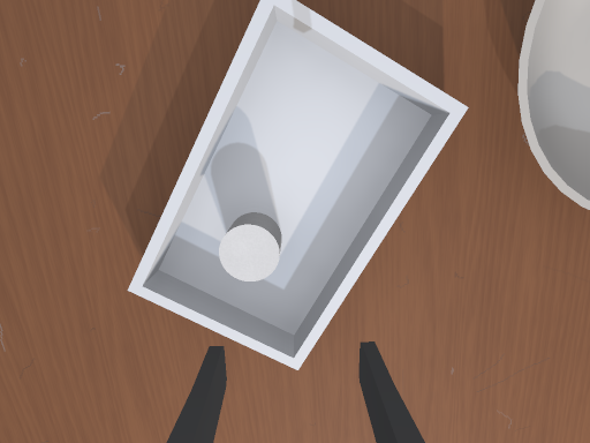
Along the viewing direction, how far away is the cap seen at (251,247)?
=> 0.130m from the camera.
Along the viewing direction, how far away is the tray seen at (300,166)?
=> 0.141m from the camera.
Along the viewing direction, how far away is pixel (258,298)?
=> 0.157m from the camera.
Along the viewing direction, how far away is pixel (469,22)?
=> 0.129m from the camera.
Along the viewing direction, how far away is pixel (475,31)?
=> 0.130m from the camera.
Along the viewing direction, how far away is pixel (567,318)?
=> 0.162m from the camera.
